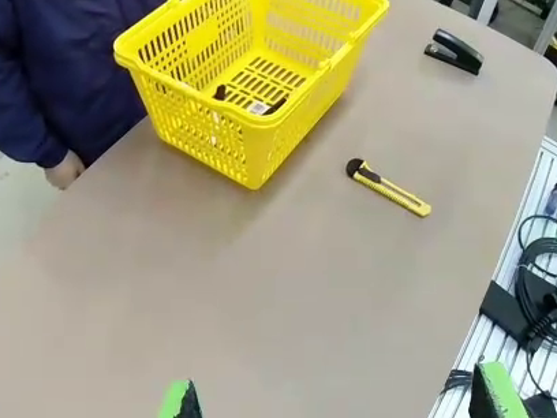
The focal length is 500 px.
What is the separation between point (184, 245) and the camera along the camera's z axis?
66.3 centimetres

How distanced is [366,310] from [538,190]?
0.58 m

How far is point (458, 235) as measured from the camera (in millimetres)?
706

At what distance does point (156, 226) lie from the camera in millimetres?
677

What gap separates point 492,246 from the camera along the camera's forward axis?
0.70 meters

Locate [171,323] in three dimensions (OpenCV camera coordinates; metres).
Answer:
(-0.136, 0.142, 0.601)

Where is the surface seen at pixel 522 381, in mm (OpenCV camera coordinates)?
(408, 288, 725)

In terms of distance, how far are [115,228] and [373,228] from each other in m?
0.37

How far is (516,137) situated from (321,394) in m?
0.59

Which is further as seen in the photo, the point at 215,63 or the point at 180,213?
the point at 215,63

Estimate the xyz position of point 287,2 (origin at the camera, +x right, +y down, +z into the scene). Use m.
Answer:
(0.012, -0.354, 0.798)

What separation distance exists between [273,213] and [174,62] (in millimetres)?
273

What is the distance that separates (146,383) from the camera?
55.6 cm

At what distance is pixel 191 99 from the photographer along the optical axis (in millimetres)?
567

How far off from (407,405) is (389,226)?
0.855 feet

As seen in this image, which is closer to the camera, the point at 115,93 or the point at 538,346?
the point at 538,346

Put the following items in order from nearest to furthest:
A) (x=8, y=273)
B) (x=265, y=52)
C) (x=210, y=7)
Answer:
(x=8, y=273)
(x=210, y=7)
(x=265, y=52)

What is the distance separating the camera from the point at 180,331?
59.6 cm

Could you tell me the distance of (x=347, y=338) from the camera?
1.987ft

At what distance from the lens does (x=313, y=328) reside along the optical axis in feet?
2.00

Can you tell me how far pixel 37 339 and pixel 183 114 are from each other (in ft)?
1.15

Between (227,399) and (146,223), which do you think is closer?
(227,399)

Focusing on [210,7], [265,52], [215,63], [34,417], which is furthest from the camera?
[265,52]
